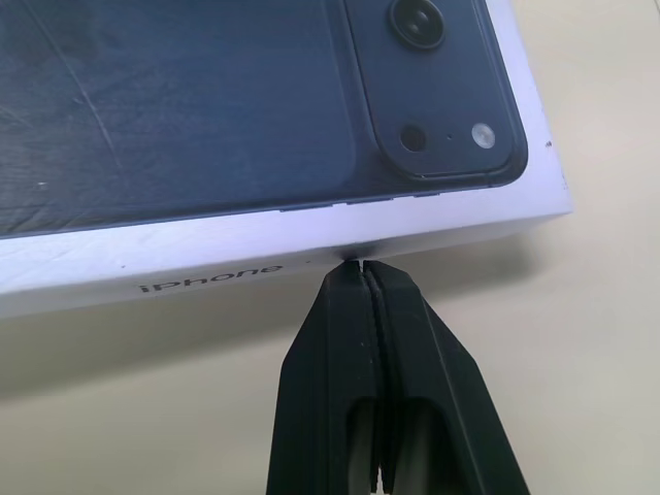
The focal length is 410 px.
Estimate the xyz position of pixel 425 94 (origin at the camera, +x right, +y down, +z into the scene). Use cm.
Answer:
(2.5, -3.8, 10.1)

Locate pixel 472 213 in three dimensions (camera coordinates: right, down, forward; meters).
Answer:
(0.036, -0.008, 0.099)

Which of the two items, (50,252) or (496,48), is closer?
(50,252)

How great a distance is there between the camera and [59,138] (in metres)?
0.075

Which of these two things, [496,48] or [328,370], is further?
[496,48]

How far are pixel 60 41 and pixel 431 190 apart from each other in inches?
3.27

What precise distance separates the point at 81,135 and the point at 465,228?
0.278 feet

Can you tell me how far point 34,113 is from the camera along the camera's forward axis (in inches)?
2.94

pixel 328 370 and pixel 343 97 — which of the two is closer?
pixel 328 370

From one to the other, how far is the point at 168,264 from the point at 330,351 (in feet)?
0.115

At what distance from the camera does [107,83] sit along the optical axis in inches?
3.12

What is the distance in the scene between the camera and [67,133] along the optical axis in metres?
0.075

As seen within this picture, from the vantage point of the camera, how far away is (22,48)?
7.7 cm

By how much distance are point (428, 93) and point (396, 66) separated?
1.0 cm

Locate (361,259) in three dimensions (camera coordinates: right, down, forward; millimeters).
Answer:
(9, 3, 100)

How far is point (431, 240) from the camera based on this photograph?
0.102m

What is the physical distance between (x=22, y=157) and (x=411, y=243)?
0.083 meters

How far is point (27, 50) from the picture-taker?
0.253 ft

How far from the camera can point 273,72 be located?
0.294ft

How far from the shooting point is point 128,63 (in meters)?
0.081

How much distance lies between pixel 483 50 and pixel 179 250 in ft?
0.314
